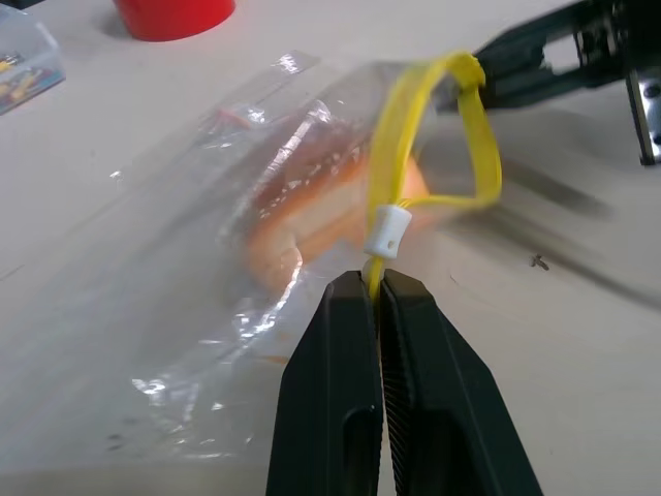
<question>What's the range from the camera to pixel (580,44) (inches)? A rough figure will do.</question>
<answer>7 in</answer>
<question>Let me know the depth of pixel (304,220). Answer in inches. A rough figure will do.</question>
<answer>8 in</answer>
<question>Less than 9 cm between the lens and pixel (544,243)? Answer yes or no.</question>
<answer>no</answer>
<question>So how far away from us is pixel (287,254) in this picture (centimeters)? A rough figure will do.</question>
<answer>19 cm</answer>
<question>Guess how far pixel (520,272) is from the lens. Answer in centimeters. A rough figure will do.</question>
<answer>17 cm</answer>
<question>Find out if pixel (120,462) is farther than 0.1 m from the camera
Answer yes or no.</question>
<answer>yes</answer>
